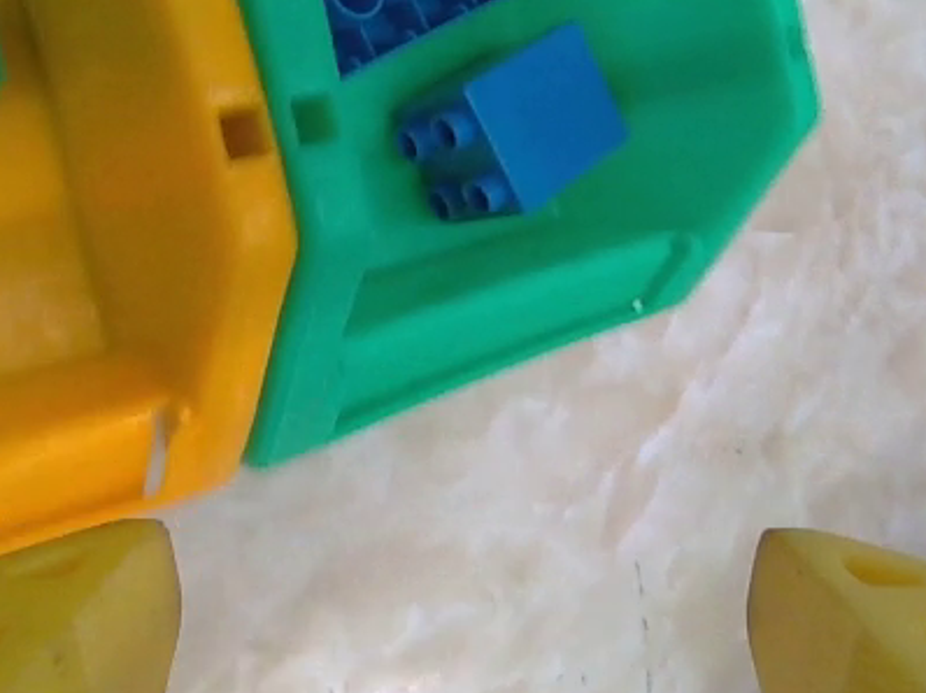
Operator: In photo terms, if a rope tied to the yellow-orange container seen at column 3, row 305 is pulled rightwards, does the yellow-orange container seen at column 3, row 305 move toward the centre or away from the centre?
Options: away from the centre | toward the centre
Robot: toward the centre
Operator: Which half of the frame is the worse place to drop a tool that must not touch the part of the yellow-orange container seen at column 3, row 305, right or left?
Options: right | left
Robot: left
